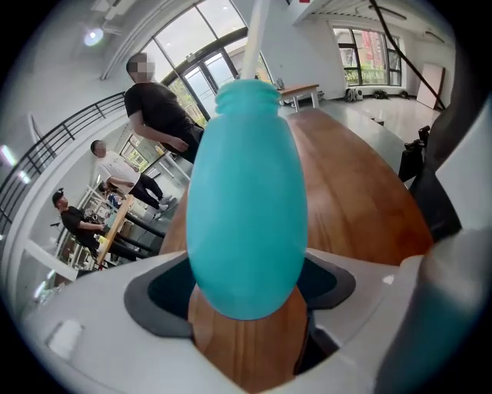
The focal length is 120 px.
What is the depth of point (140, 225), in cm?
116.6
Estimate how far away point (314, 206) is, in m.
0.179
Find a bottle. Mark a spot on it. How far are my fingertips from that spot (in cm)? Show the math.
Where the fingertips would meet: at (254, 246), depth ~ 11.0 cm
Bottle: at (247, 214), depth ~ 4.5 cm
Ahead = object depth - fingertip depth = 4.5 - 11.0 = -6.5 cm
Right of the fingertips ~ -0.8 cm
Down from the fingertips ~ -4.5 cm
Straight-line distance = sqrt(ahead**2 + right**2 + down**2) = sqrt((-6.5)**2 + (-0.8)**2 + (-4.5)**2) = 7.9 cm
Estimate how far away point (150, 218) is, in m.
2.075
